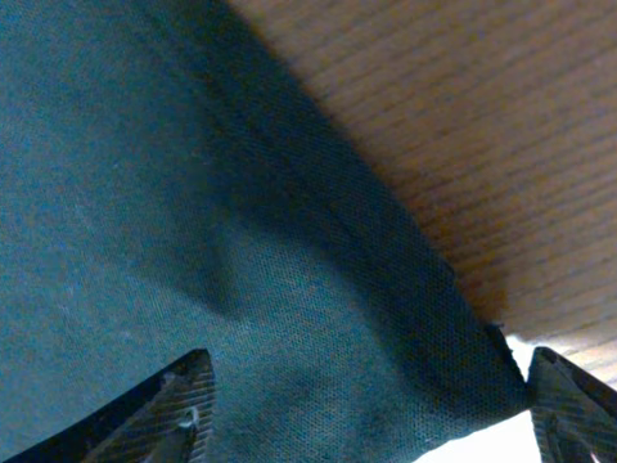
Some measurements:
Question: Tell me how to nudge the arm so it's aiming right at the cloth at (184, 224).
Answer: Needs 1.8 inches to the left and 1.1 inches up to point at the cloth.

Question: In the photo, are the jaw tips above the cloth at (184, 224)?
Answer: No.

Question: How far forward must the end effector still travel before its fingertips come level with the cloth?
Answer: 0.9 inches in the pointing direction.

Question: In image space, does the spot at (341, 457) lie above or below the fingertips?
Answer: The spot at (341, 457) appears below the fingertips in the picture.

